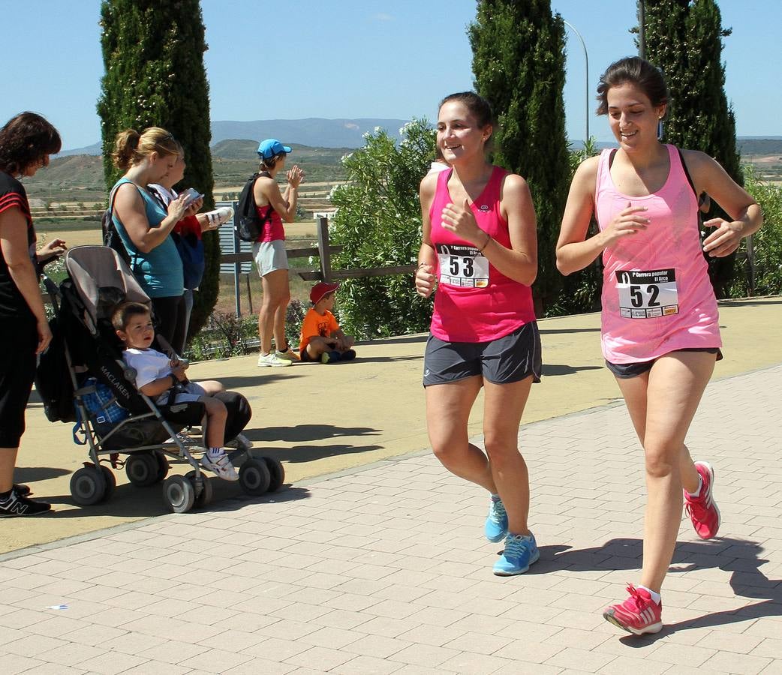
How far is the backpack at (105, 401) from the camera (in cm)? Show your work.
Edges: (88, 378), (122, 421)
Physical size ≈ 30.6 cm
Size in pixels = √((122 - 88)² + (421 - 378)²) = 55 px
Focal length ≈ 1140 px
Distance = focal length · physical size / size in pixels = 1140 · 30.6 / 55 = 634.3 cm
